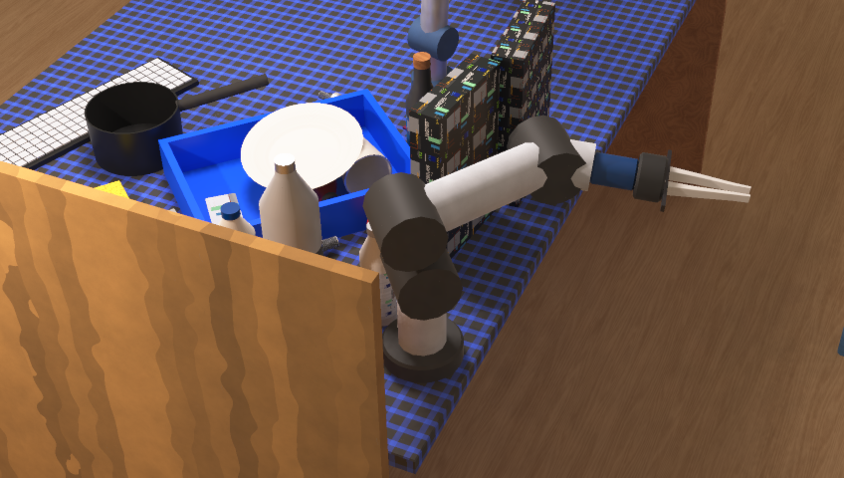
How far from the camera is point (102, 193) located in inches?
63.09

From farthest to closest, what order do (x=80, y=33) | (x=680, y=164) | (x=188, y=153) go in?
(x=80, y=33), (x=680, y=164), (x=188, y=153)

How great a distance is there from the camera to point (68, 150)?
241.2 centimetres

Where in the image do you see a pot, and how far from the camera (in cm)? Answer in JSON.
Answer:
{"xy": [141, 115], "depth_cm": 246.7}

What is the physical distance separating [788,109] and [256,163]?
2135mm

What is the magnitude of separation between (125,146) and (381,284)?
0.614 meters

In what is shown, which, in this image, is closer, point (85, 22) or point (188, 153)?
point (188, 153)

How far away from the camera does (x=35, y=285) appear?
175.9 centimetres

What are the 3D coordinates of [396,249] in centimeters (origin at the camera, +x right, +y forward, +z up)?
(-3.5, 177.6, -1.4)

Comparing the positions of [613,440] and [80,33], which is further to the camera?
[80,33]

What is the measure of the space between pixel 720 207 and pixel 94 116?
1.810 metres

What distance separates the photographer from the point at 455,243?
7.081 ft

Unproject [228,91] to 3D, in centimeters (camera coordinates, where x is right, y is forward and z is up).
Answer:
(-35.4, 237.4, 27.0)

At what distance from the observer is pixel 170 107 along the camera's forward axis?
2428mm

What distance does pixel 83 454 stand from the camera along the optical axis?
1.979m

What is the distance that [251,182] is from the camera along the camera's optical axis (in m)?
2.332

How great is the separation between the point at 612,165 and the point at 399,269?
393 mm

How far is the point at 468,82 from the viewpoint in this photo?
2.029 m
